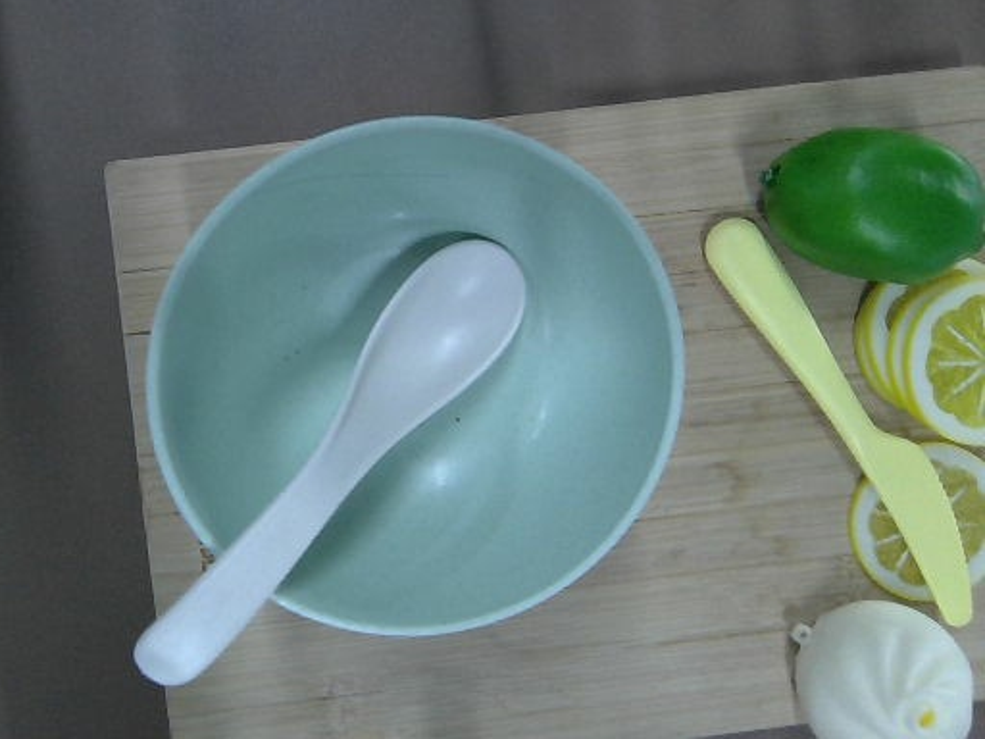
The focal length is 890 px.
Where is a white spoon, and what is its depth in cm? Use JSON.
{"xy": [453, 316], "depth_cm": 26.0}
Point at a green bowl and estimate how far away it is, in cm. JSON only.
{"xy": [520, 484], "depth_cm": 26.6}
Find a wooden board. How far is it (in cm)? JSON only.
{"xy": [666, 643], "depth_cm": 33.2}
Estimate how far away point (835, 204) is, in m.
0.29
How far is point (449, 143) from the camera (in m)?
0.22
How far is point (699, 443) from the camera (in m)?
0.33
